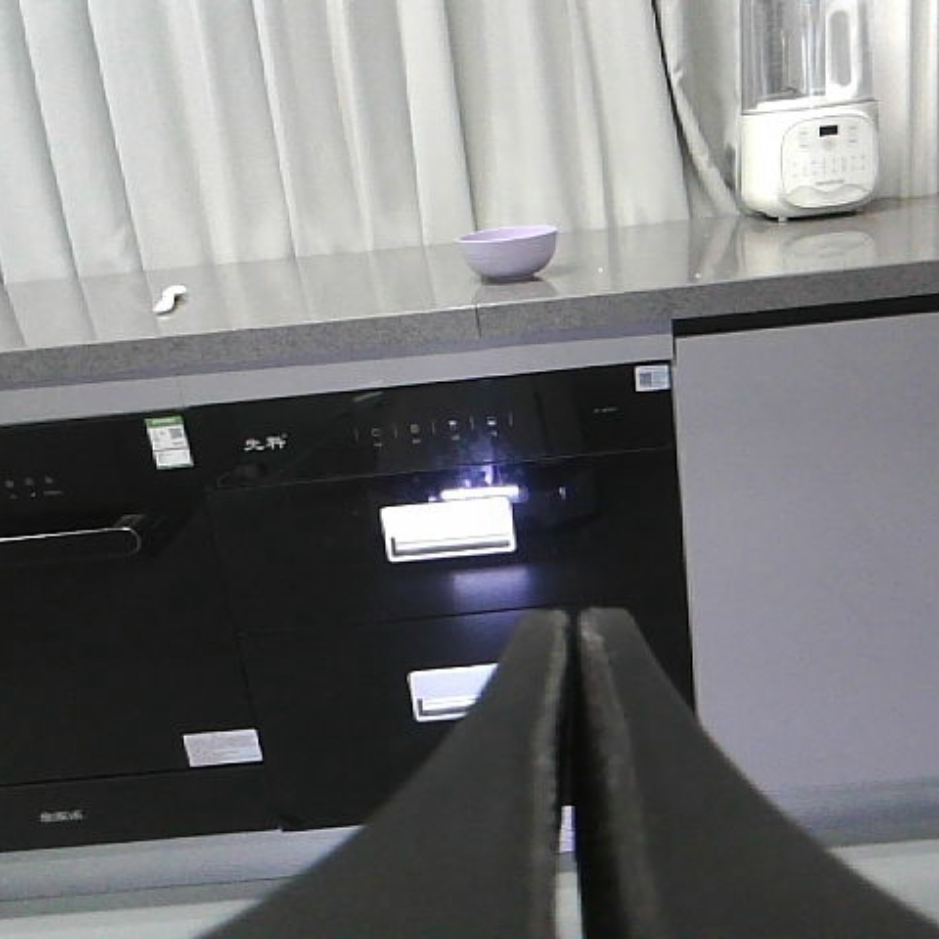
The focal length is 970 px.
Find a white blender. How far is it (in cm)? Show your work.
Pixel: (808, 161)
Endpoints: (742, 109), (875, 109)
Span in pixels = 875 - 742 = 133 px
Actual span ≈ 20.1 cm
Distance = focal length * actual span / span in pixels = 970 * 20.1 / 133 = 146.6 cm
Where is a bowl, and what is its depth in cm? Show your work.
Pixel: (513, 253)
Endpoints: (462, 252), (552, 252)
Span in pixels = 552 - 462 = 90 px
Actual span ≈ 11.4 cm
Distance = focal length * actual span / span in pixels = 970 * 11.4 / 90 = 122.9 cm
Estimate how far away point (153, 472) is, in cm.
120.2
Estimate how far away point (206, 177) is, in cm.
171.0
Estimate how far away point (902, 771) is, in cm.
135.2
